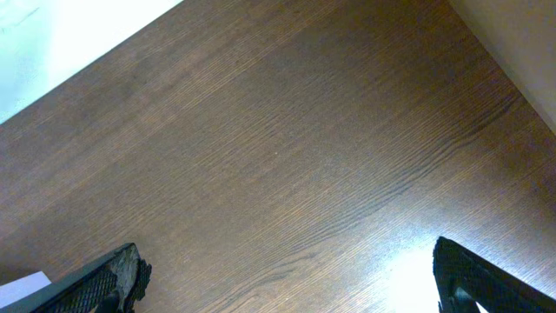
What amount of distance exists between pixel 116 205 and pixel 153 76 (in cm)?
19.8

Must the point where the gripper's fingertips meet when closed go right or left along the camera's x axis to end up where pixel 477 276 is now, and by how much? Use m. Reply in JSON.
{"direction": "right", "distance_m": 0.052}

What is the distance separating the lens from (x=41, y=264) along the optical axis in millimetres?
402

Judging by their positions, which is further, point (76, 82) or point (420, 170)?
point (76, 82)

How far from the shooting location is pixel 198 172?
15.97 inches

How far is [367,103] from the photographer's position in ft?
1.328

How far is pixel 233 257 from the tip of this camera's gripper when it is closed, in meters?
0.323

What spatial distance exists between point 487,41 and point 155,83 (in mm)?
487

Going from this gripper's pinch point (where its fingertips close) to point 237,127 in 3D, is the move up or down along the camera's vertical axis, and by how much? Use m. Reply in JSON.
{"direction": "up", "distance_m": 0.076}

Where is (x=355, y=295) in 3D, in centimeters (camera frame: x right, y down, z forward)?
(11.0, 19.0, 38.2)

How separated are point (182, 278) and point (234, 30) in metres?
0.368

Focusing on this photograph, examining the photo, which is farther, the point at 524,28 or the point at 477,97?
the point at 477,97

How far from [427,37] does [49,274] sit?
0.645 metres

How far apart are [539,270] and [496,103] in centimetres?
23.2

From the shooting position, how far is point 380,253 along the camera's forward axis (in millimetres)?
386

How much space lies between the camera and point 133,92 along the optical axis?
420mm

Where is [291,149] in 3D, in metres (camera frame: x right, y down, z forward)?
(0.023, -0.008, 0.403)

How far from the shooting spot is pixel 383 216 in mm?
390

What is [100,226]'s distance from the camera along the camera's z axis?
0.404 metres

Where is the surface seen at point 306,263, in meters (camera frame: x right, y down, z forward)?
(0.043, 0.149, 0.389)

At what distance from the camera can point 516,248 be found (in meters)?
0.379

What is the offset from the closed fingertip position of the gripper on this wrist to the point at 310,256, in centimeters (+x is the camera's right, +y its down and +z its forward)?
(4.9, 10.4, 29.5)

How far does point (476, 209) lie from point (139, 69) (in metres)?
0.525

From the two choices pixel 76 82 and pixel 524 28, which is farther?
pixel 76 82

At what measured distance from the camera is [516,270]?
376mm
